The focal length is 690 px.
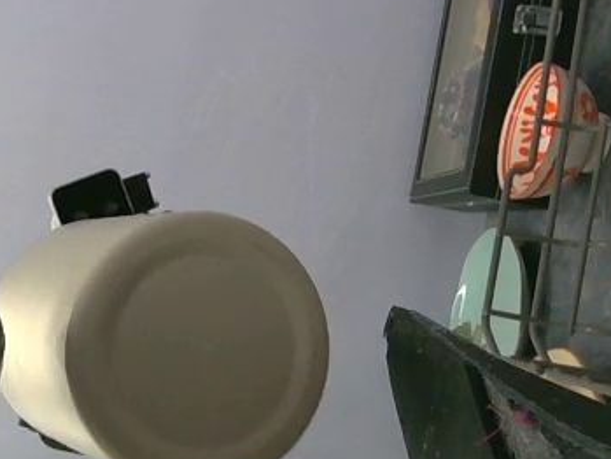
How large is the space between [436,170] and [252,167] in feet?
0.763

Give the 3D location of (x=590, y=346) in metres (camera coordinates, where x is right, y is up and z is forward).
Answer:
(0.214, -0.088, 0.555)

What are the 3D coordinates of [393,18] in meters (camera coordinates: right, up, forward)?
(0.113, 0.277, 0.922)

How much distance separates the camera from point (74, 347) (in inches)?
5.39

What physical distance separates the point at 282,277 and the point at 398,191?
76.9 cm

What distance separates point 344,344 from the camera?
902 millimetres

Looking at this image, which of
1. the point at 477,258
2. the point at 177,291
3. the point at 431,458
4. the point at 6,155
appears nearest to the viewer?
the point at 431,458

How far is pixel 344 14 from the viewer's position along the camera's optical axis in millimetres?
917

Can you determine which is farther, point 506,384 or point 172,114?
point 172,114

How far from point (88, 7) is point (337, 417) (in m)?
0.635

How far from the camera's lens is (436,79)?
89.6 centimetres

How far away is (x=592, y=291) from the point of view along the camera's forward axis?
57.0cm

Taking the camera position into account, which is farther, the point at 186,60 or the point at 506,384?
the point at 186,60

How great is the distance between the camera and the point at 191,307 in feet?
0.488

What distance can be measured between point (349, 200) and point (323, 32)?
22.5 cm

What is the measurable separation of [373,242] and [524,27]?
0.340 metres

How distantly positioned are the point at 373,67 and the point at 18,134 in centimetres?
48.1

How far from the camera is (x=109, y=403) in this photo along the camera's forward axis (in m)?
0.139

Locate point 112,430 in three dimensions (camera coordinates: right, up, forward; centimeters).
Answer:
(-4.0, -4.2, 13.9)

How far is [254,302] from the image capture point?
155mm

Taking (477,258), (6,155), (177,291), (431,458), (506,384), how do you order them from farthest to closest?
1. (6,155)
2. (477,258)
3. (177,291)
4. (431,458)
5. (506,384)

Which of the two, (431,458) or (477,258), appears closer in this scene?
(431,458)

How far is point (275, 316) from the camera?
156 mm
